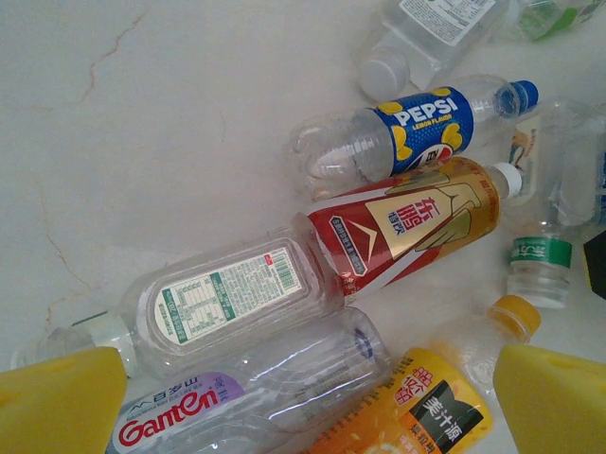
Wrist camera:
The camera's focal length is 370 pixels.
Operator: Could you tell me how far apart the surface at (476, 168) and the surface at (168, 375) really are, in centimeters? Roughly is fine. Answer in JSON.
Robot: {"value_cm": 23}
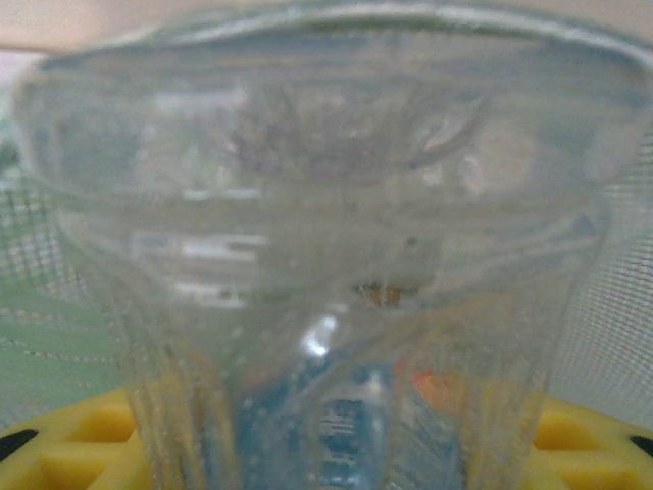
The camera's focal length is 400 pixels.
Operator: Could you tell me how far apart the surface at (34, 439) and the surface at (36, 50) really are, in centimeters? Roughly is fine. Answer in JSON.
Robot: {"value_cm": 52}
